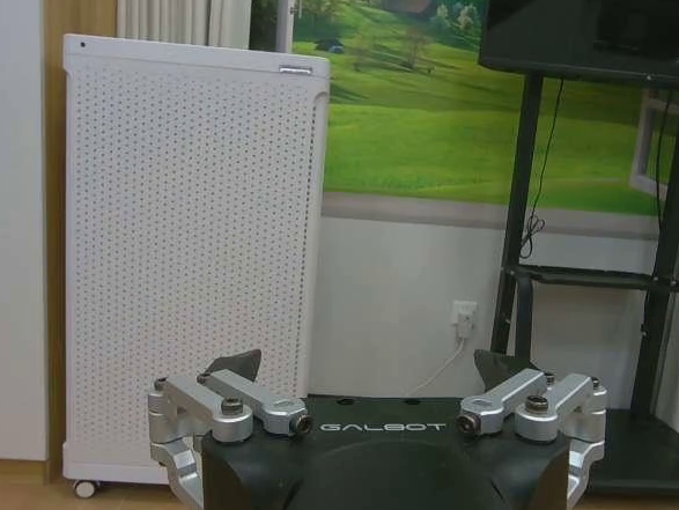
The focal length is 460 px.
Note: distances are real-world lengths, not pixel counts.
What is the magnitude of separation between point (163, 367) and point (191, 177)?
436 mm

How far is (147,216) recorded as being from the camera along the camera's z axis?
1.00m

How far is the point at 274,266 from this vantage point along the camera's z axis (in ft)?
3.34

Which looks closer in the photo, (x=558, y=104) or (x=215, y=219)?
(x=215, y=219)

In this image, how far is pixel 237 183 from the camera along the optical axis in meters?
0.99

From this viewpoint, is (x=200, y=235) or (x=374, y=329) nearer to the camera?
(x=200, y=235)

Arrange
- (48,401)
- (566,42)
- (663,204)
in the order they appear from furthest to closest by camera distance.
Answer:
(663,204)
(566,42)
(48,401)

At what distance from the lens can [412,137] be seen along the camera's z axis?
4.873 ft

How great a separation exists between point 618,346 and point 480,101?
0.99 m

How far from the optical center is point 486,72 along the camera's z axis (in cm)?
144.9

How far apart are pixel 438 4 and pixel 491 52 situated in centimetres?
35.1

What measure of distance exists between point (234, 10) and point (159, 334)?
0.93m

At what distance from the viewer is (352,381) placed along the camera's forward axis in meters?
1.61

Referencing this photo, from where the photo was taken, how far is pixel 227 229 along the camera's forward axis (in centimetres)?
100.3

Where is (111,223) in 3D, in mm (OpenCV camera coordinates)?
(-497, -68, 997)

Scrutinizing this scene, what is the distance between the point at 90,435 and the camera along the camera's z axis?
1071 millimetres

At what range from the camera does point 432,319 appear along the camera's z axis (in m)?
1.58

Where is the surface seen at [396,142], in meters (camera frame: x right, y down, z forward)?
(0.187, -0.369, 1.488)

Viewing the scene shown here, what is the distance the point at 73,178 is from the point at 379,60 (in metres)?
0.96

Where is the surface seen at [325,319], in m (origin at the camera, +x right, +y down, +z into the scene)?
(-0.047, 0.223, 1.577)

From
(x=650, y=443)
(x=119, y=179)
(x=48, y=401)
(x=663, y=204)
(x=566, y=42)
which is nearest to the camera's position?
(x=119, y=179)

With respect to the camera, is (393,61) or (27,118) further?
(393,61)

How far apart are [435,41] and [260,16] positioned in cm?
55.9
